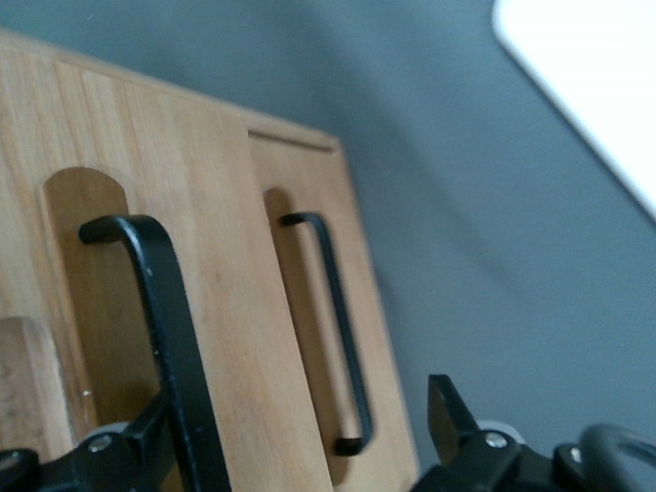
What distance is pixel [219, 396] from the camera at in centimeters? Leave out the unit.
18.6

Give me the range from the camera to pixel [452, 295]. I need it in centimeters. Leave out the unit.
35.2

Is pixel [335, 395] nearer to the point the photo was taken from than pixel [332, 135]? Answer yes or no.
Yes.

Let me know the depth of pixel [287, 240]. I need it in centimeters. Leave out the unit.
28.3

